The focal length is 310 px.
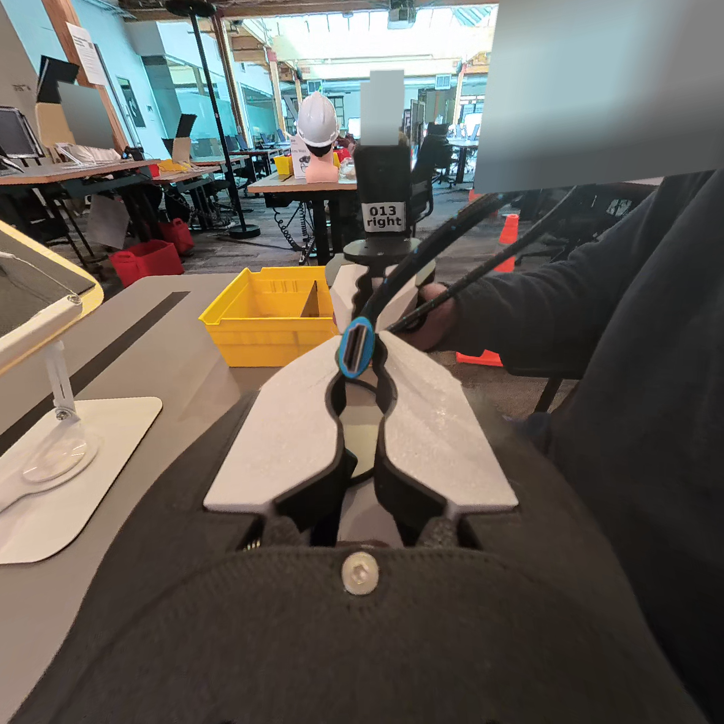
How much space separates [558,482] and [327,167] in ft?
6.46

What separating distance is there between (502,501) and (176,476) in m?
0.07

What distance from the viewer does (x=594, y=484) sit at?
257 millimetres

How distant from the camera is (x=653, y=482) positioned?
220mm

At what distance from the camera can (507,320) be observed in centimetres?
36.5

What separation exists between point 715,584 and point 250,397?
289 mm

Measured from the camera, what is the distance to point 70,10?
2.94m

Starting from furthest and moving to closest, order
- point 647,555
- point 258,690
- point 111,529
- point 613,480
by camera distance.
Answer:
point 111,529 > point 613,480 > point 647,555 > point 258,690

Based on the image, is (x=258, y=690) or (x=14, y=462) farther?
(x=14, y=462)

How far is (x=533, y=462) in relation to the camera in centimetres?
7.1

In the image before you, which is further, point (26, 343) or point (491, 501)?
point (26, 343)

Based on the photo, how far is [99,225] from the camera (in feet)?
9.67

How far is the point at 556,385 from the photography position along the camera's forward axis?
2.538 ft

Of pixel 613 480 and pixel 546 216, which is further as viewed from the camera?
pixel 613 480

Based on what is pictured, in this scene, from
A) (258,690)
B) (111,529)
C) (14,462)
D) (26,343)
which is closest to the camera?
(258,690)

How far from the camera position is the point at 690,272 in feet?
0.77

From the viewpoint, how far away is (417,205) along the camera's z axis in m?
2.50

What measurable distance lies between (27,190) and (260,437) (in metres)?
3.41

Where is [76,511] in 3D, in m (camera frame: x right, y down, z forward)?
(-0.311, 0.162, 0.334)

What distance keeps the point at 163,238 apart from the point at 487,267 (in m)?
3.91

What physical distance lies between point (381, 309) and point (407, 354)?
2.0 centimetres

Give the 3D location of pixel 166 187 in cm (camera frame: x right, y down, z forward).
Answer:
(-182.6, -163.5, 285.5)

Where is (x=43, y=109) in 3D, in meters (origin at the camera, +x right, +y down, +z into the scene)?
(-1.886, -1.497, 1.810)
